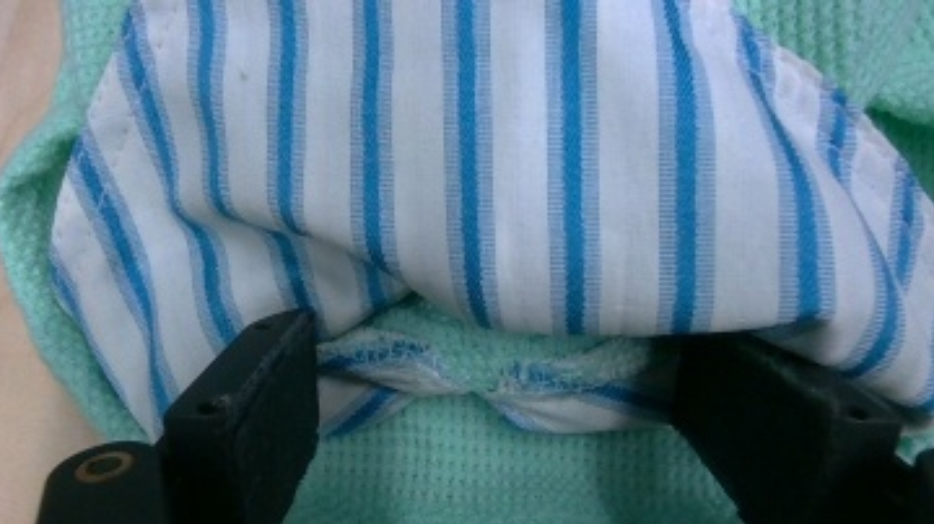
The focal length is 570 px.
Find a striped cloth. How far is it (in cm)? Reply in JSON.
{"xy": [579, 167], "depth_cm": 7.0}
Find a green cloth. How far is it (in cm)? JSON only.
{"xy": [455, 499], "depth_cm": 9.4}
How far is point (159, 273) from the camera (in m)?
0.088
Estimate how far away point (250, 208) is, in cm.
7.9
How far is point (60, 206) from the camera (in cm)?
8.9
